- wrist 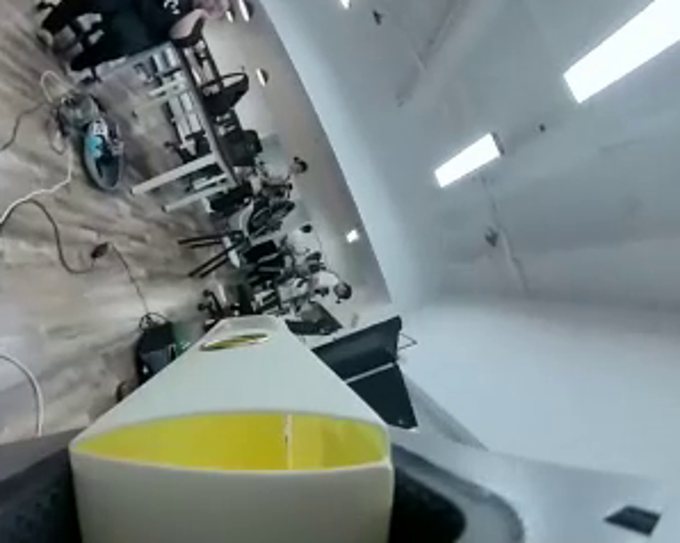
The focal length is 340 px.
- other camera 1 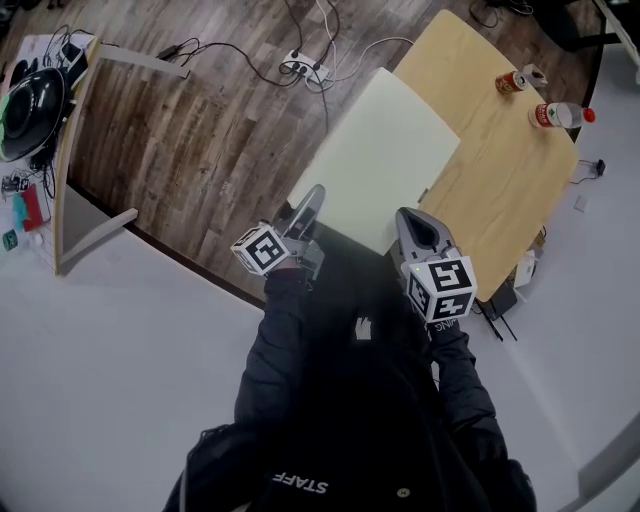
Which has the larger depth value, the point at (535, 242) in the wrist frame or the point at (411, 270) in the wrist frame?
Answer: The point at (411, 270) in the wrist frame
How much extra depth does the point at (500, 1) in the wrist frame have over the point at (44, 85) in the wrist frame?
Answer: About 1.33 m
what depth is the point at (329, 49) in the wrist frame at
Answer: About 4.73 m
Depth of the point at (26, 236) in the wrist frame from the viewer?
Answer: About 0.90 m
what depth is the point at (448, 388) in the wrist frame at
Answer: About 2.34 m
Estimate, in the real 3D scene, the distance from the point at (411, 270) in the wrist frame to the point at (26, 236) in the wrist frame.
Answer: About 4.64 m
